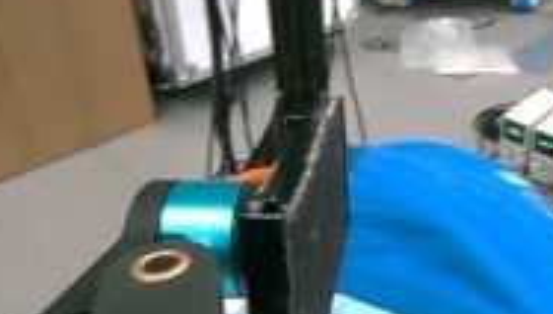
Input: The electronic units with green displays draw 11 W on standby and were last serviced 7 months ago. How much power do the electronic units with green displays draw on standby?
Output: 11 W
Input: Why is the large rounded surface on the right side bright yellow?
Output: It isn't yellow; the large rounded surface on the right is blue.
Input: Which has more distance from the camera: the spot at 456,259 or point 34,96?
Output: Point 34,96.
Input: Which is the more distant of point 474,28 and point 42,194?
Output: Point 474,28.
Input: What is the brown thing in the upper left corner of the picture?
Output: A flat brown panel, like cardboard or wood
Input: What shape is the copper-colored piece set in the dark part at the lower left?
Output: It is a round ring with a hole in the middle.
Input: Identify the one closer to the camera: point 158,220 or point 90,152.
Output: Point 158,220.
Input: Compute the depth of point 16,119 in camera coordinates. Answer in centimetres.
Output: ~179 centimeters.
